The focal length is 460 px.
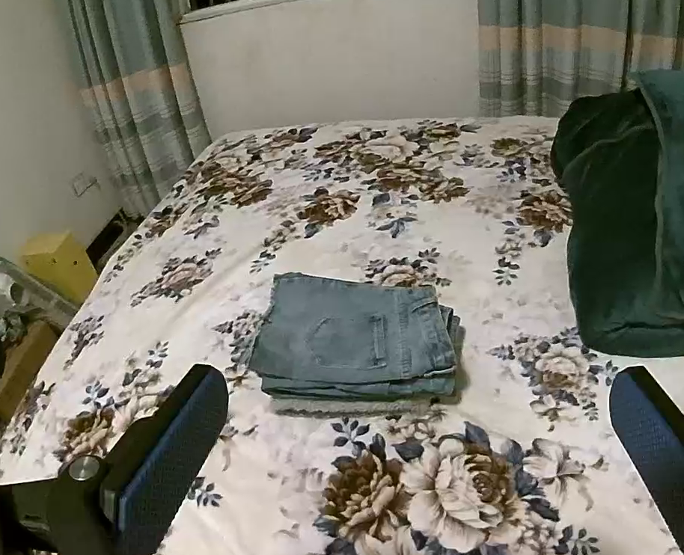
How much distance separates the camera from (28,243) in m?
1.850

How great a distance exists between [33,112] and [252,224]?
1.501m

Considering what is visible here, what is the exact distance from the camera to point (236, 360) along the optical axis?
3.110 ft

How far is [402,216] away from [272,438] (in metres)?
0.695

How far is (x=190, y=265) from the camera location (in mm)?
1242

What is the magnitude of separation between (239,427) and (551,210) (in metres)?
0.927

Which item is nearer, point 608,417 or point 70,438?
point 608,417

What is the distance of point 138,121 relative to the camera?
2086 millimetres

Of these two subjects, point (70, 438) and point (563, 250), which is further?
point (563, 250)

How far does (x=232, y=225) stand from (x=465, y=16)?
3.925 ft

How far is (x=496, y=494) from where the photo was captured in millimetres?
645

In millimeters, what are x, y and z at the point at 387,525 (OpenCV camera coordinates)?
(56, 388, 643)

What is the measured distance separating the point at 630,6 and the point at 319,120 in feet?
4.751

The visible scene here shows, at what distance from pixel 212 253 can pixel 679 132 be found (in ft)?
4.005

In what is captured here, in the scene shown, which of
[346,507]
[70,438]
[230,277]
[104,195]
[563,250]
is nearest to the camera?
[346,507]

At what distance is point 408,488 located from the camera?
0.687m

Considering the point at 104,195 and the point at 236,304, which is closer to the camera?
the point at 236,304

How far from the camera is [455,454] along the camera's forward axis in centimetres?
71.9

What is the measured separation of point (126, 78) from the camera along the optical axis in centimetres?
194.9

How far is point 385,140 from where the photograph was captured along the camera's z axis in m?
1.568

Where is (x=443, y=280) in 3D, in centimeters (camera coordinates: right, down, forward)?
(22.9, 0.9, 103.0)

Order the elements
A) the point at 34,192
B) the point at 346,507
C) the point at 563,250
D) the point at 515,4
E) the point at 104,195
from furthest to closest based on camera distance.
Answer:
the point at 104,195, the point at 34,192, the point at 515,4, the point at 563,250, the point at 346,507

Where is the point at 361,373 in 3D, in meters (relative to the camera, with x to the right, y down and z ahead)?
(0.029, 0.153, 0.724)
